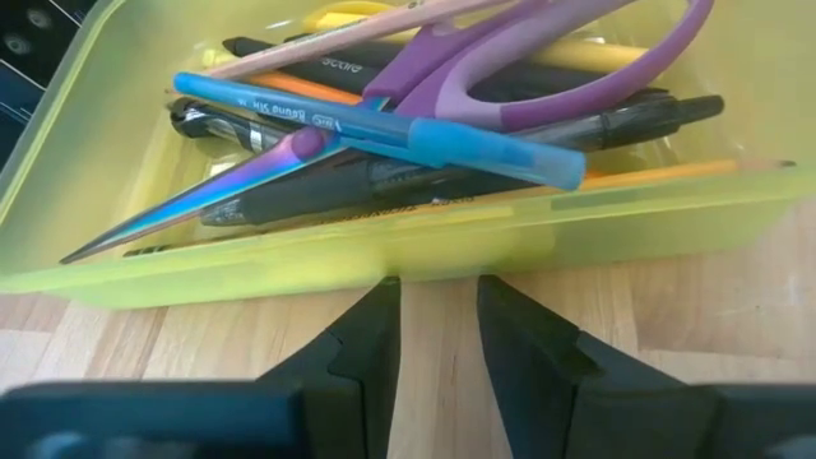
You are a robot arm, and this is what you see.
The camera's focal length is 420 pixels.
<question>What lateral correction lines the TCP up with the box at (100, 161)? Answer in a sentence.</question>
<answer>The lateral move that lines the hand up with the box at (100, 161) is 12.0 cm left.</answer>
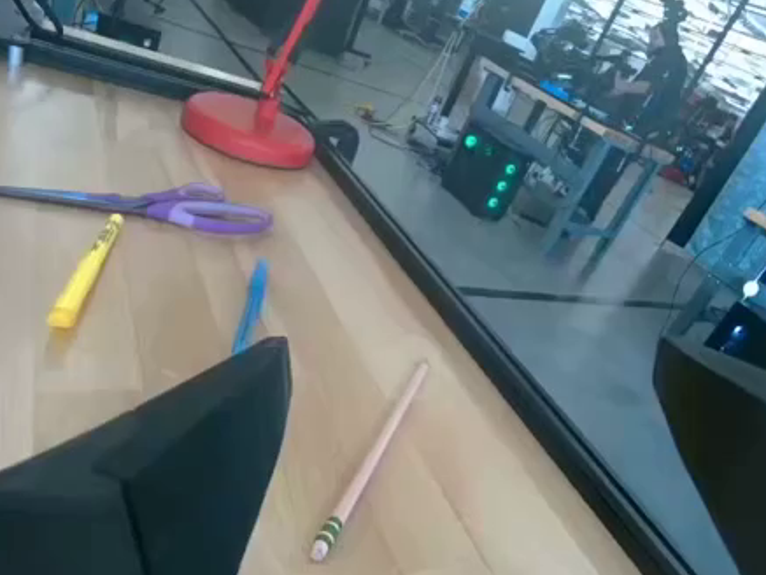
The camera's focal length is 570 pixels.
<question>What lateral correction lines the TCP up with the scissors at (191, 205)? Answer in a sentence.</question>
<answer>The lateral move that lines the hand up with the scissors at (191, 205) is 19.9 cm left.</answer>
